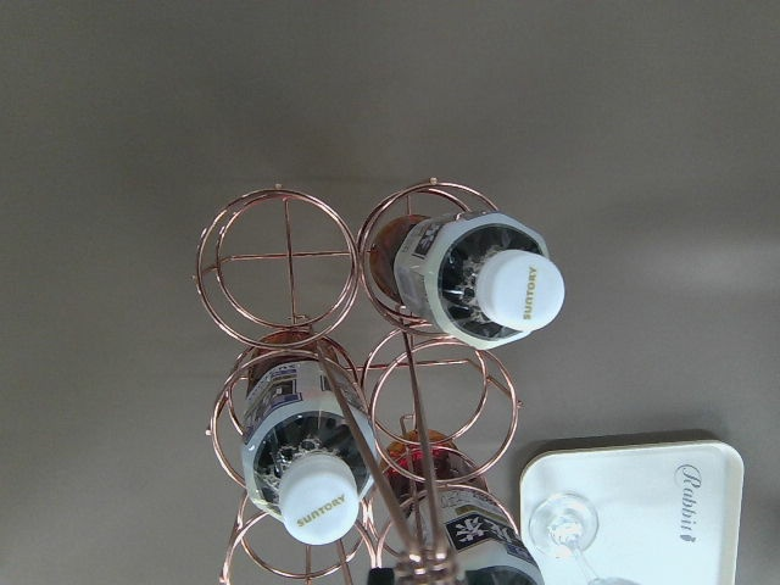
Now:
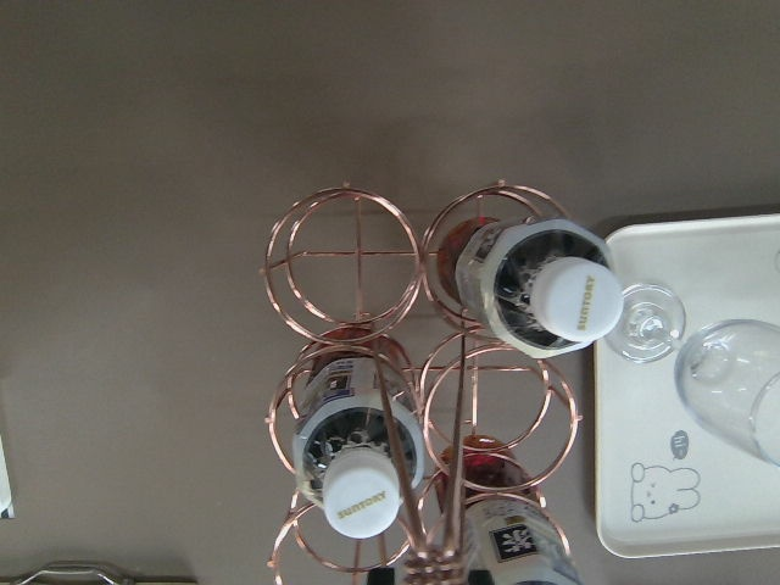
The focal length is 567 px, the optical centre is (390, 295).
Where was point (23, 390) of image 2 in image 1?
out of view
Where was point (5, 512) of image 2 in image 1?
out of view
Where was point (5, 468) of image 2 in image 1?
out of view
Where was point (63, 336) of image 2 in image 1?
out of view
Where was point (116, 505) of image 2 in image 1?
out of view
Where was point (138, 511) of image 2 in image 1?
out of view
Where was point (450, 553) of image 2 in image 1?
moved
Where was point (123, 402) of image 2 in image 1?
out of view
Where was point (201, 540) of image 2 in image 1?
out of view
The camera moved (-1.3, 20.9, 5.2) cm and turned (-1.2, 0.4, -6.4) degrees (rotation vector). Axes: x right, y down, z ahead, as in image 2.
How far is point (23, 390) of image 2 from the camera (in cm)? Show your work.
Match in image 1: out of view, so can't triangulate
Depth ≈ 50.3 cm
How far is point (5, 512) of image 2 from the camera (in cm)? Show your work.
Match in image 1: out of view, so can't triangulate
Depth ≈ 52.6 cm
